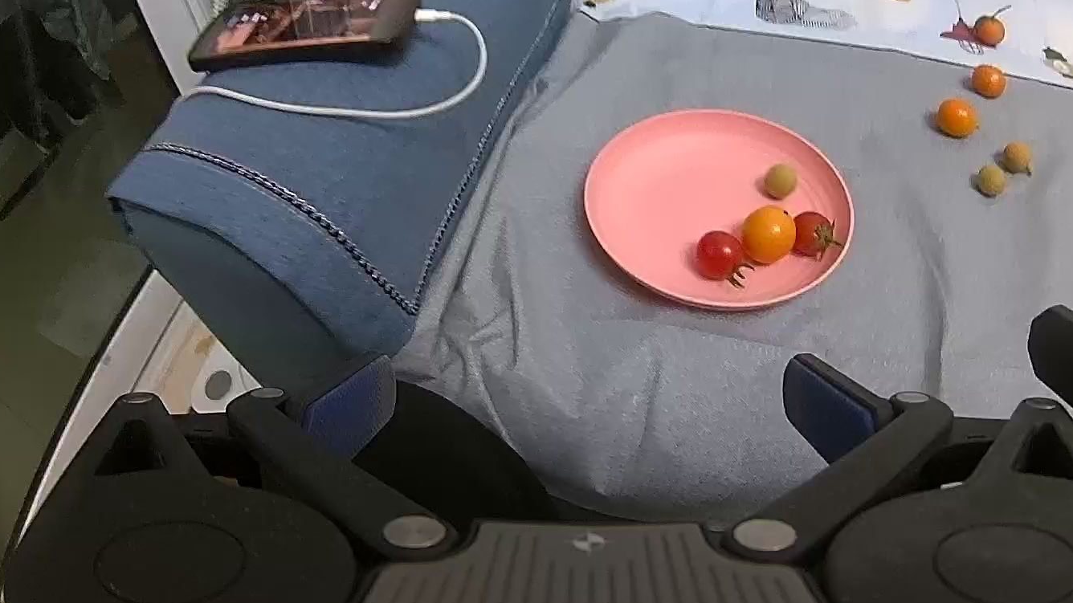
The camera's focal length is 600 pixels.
width across the pink plate at (678, 175) ... 19.7 cm
the small red tomato at (718, 254) depth ... 38.9 cm
the orange tomato at (767, 230) depth value ... 39.1 cm
